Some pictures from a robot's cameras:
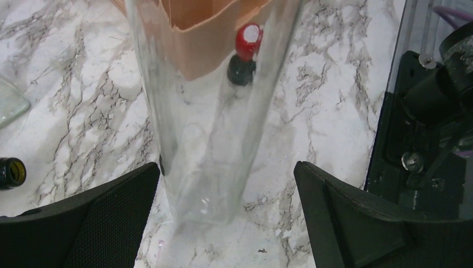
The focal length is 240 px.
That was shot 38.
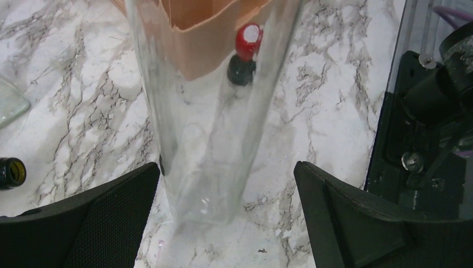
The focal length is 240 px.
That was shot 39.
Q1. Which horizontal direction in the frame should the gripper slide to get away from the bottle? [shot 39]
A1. right

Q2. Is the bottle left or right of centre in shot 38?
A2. left

